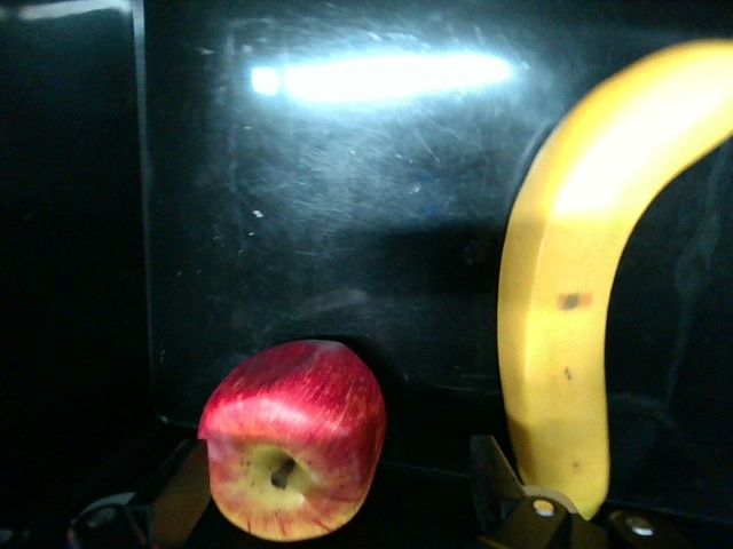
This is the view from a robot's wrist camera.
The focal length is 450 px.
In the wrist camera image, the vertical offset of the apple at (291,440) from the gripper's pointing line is 0.01 m up.
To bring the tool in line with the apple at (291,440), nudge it left.
